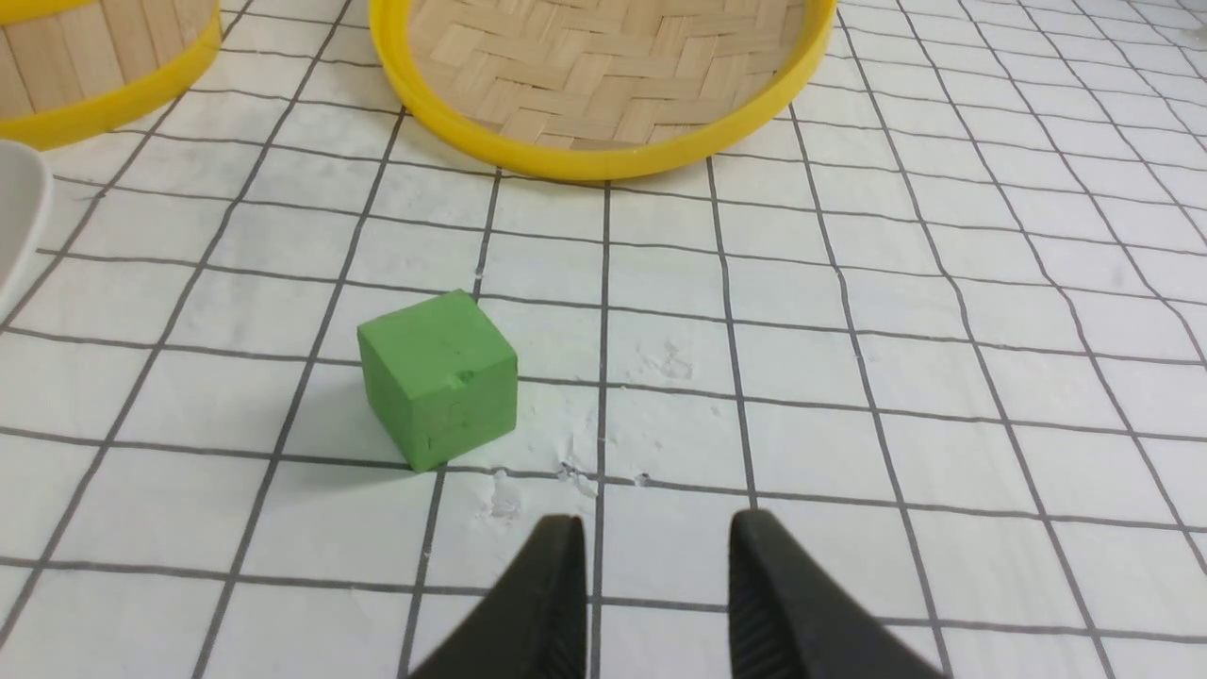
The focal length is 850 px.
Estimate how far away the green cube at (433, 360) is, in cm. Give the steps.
True size ≈ 4.7 cm
Edge pixels: (408, 307), (475, 448)
Size in the image = √((475 − 408)² + (448 − 307)²) = 156 px
Depth = focal length × true size ÷ size in the image = 850 × 4.7 ÷ 156 = 25.6 cm
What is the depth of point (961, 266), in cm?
36.7
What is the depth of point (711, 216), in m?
0.37
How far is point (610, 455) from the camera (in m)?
0.27
